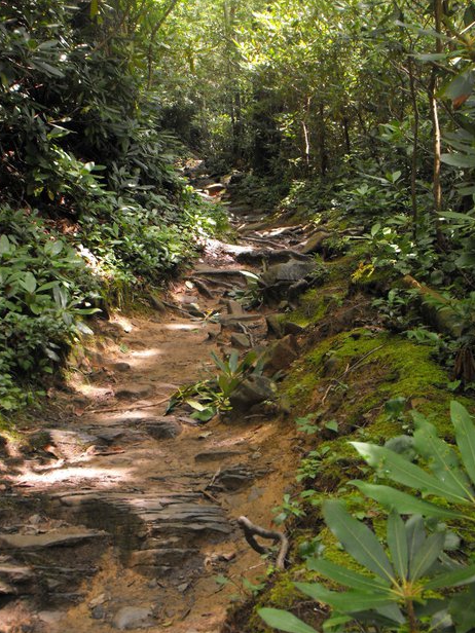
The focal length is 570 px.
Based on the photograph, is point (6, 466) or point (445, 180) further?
point (445, 180)

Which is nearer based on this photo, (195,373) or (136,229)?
(195,373)

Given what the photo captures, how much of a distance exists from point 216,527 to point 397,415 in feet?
4.03

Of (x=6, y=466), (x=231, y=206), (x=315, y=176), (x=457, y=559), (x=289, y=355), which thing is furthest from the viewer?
(x=231, y=206)

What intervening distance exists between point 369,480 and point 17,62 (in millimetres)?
6108

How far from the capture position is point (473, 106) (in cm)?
252

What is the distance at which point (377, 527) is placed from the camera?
217cm

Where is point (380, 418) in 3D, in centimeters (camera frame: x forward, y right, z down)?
(305, 76, 54)

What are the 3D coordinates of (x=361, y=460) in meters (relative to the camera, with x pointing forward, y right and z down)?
(2.78, 0.60, 0.70)

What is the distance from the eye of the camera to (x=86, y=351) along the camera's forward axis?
19.3 feet

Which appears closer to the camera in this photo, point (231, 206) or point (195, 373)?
point (195, 373)

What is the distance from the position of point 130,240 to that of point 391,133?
11.8 feet

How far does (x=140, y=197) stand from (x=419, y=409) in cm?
744

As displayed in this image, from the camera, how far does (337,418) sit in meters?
3.50

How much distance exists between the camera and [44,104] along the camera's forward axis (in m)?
7.75

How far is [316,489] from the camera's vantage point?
9.43 feet

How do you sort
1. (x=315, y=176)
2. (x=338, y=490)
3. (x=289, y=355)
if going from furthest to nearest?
(x=315, y=176), (x=289, y=355), (x=338, y=490)

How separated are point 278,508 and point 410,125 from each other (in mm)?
5505

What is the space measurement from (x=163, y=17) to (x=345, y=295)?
6.14 metres

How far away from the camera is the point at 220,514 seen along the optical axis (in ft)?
10.9

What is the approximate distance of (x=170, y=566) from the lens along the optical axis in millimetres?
2961

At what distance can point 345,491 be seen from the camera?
2537 mm

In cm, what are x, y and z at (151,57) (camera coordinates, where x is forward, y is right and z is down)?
(958, -144, -436)
